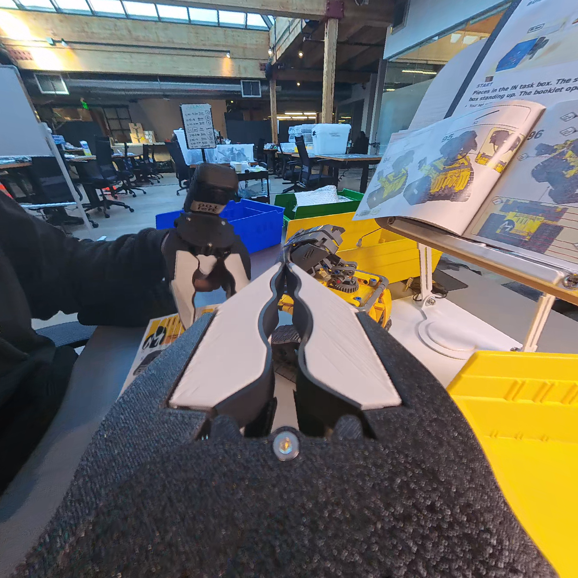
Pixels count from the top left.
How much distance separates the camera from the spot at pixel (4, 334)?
0.273 meters.
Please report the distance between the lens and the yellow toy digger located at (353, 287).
0.280 meters.
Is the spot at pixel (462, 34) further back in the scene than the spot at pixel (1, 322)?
Yes.
